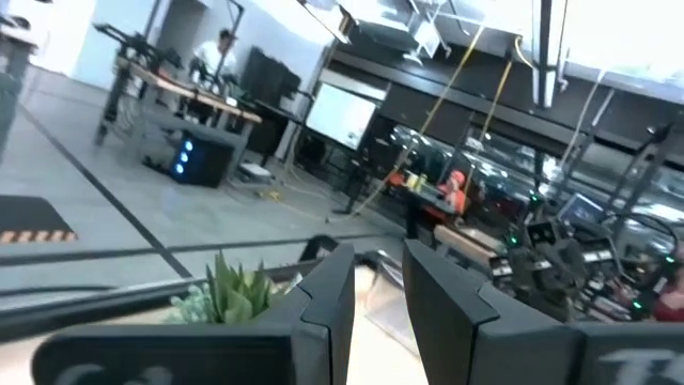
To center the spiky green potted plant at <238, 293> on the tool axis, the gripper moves 4.0 inches to the left and 4.8 inches down.
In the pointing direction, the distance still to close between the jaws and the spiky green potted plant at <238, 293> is 5.9 inches.
